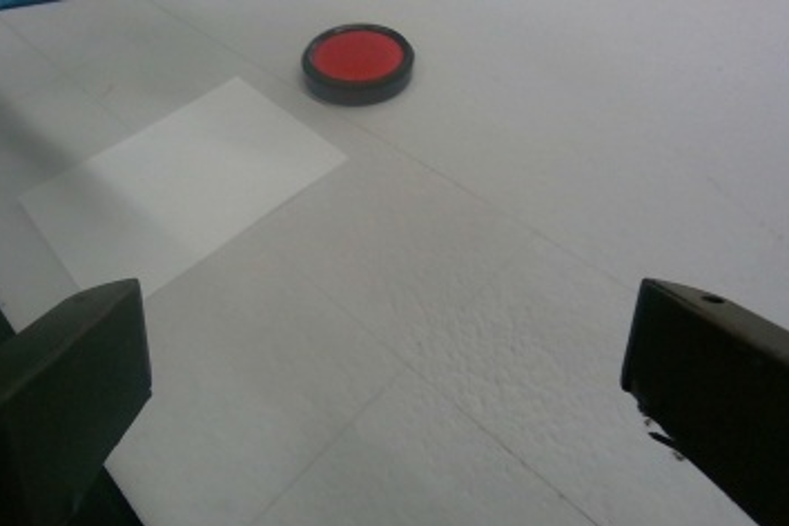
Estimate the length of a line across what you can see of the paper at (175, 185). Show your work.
Real size ≈ 14.7 cm
Edge pixels: (60, 262), (286, 111)
Size in pixels = √((286 - 60)² + (262 - 111)²) = 272 px
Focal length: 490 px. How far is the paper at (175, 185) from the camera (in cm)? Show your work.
Depth = focal length · real size / size in pixels = 490 · 14.7 / 272 = 26.5 cm
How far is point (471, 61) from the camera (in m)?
0.31
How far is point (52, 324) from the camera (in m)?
0.07
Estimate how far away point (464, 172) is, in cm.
25.2
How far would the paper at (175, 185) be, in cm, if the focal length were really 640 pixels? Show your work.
Depth = focal length · real size / size in pixels = 640 · 14.7 / 272 = 34.6 cm
